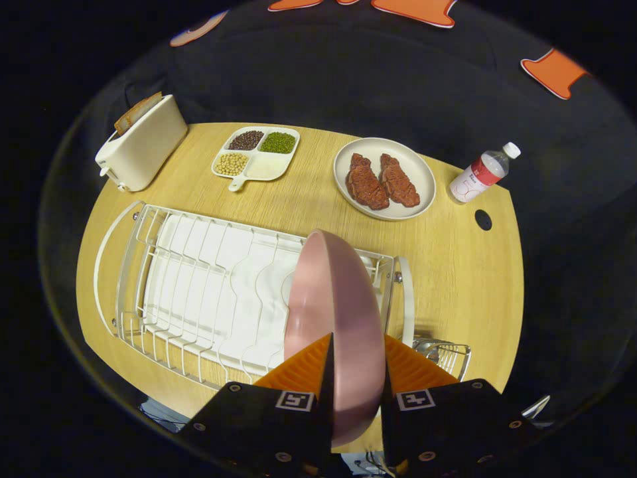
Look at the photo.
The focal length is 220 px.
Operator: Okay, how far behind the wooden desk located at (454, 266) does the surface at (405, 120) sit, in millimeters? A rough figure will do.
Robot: 57
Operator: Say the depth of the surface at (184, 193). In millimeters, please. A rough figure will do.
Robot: 345
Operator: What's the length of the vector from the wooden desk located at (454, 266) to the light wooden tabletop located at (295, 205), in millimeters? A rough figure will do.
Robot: 303
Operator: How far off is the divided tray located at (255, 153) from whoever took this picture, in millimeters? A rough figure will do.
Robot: 366
